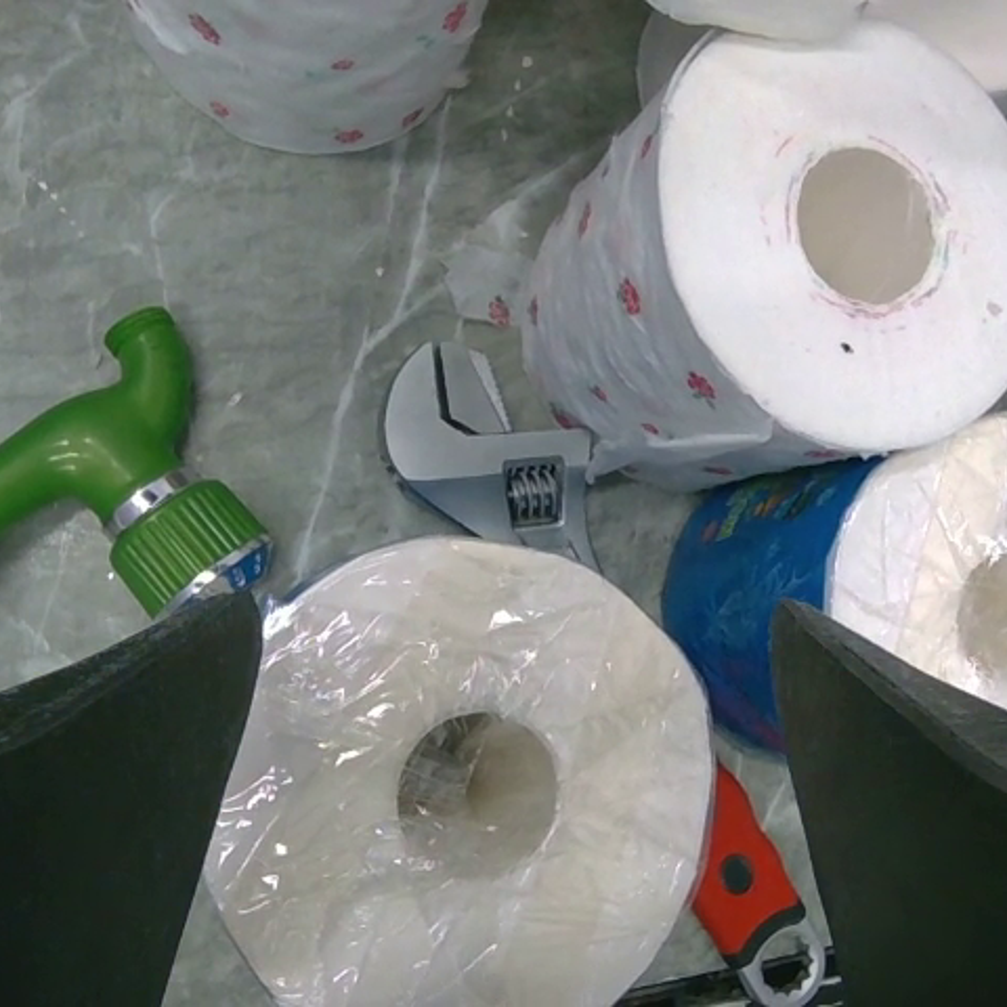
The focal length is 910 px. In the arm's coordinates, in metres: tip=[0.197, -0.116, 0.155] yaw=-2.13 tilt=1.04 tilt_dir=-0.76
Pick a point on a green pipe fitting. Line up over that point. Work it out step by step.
Green pipe fitting: pixel (95, 450)
Where the gripper would land: (449, 614)
Error right in the picture ≈ -0.081 m
Error up in the picture ≈ 0.043 m
Picture right, in the arm's axes = (cos(yaw), sin(yaw)) = (cos(-2.13), sin(-2.13)) = (-0.531, -0.848)
Picture up, in the arm's axes = (-sin(yaw), cos(yaw)) = (0.848, -0.531)
Move = error right × picture right + error up × picture up = -0.081 × (-0.531, -0.848) + 0.043 × (0.848, -0.531) = (0.079, 0.046) m
New position = tip + move = (0.197, -0.116) + (0.079, 0.046) = (0.276, -0.070) m
Distance to move = √(0.079² + 0.046²) = 0.091 m
Lined up already (within 0.02 m)? 0.091 ≥ 0.02, so no
